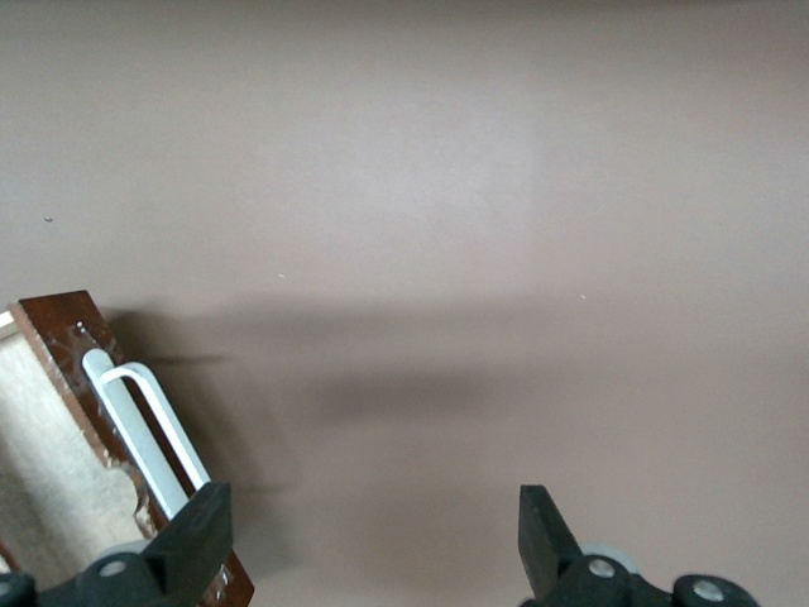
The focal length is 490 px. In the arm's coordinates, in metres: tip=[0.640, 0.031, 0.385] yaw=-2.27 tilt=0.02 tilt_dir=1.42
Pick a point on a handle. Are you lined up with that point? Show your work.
Handle: at (147, 431)
Where the gripper would land: (400, 295)
Gap right in the image ~ -0.199 m
Gap up in the image ~ -0.081 m
Image right, in the arm's axes = (cos(yaw), sin(yaw)) = (cos(-2.27), sin(-2.27)) = (-0.644, -0.765)
Image up, in the arm's axes = (-sin(yaw), cos(yaw)) = (0.765, -0.644)
Move = gap right * image right + gap up * image up = -0.199 * (-0.644, -0.765) + (-0.081) * (0.765, -0.644) = (0.066, 0.204) m
New position = tip + move = (0.640, 0.031) + (0.066, 0.204) = (0.706, 0.235) m
Length of the move = sqrt(0.066**2 + 0.204**2) = 0.214 m
Lined up (within 0.02 m)? 0.214 >= 0.02, so no
